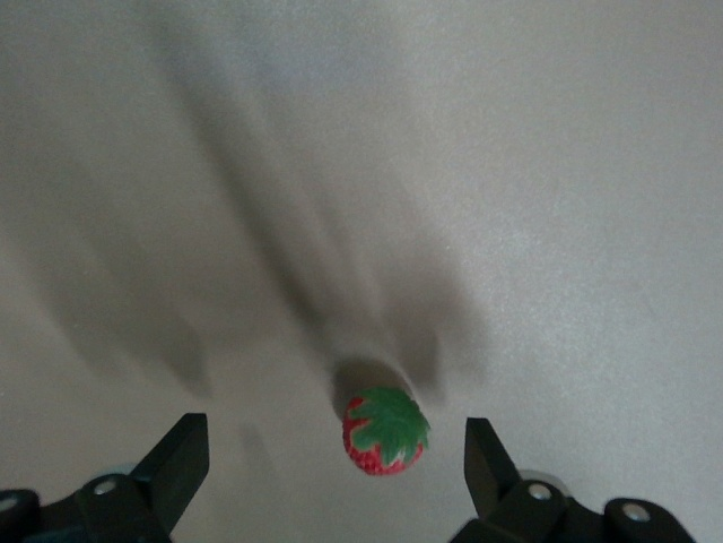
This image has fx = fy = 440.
<question>What distance separates pixel column 700, row 235 from pixel column 129, row 220 (centimeters)?</question>
<answer>Around 20.1 centimetres.</answer>
<question>camera to pixel column 700, row 235 distance pls
Use centimeters.</question>
<answer>Depth: 15.0 centimetres.</answer>
<question>Can you tell how far pixel column 320, row 419 is from the camera (centimeters)?</question>
<answer>Roughly 17.3 centimetres from the viewpoint.</answer>
<question>Straight-line distance, pixel column 320, row 419 to pixel column 258, row 453 (centimeters)?</question>
<answer>About 3.1 centimetres, straight-line.</answer>
